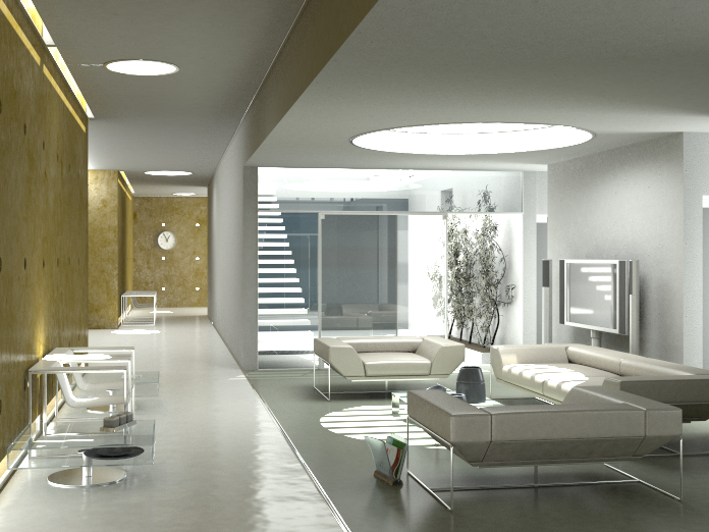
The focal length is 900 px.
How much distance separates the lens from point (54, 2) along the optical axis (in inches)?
247

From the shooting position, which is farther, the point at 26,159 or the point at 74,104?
the point at 74,104

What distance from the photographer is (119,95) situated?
9.93 m

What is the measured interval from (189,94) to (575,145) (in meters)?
4.23

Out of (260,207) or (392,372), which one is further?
(260,207)

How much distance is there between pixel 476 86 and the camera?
638cm

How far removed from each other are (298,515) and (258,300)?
22.5 feet

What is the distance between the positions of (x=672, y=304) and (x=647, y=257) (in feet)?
2.18

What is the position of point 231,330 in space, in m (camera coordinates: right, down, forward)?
(-1.93, 1.01, 14.11)

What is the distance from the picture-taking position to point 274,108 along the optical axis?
8.36m

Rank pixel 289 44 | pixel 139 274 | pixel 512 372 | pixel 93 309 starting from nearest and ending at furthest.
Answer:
pixel 289 44
pixel 512 372
pixel 93 309
pixel 139 274

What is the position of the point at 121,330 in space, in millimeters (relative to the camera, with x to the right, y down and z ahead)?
(-4729, 1315, 18160)

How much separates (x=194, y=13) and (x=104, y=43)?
127 cm

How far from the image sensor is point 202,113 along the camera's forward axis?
36.9 feet

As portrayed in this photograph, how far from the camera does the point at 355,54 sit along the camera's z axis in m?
5.35

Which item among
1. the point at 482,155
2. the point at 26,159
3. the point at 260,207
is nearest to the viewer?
the point at 26,159

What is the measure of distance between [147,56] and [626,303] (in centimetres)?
537

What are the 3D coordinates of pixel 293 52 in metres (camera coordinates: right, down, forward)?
(-0.48, -1.68, 7.07)

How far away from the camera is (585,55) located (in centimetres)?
545

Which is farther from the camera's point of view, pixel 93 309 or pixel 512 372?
pixel 93 309

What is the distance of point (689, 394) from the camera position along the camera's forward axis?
22.9ft

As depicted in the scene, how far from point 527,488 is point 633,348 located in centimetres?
362

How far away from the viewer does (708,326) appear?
9.07m
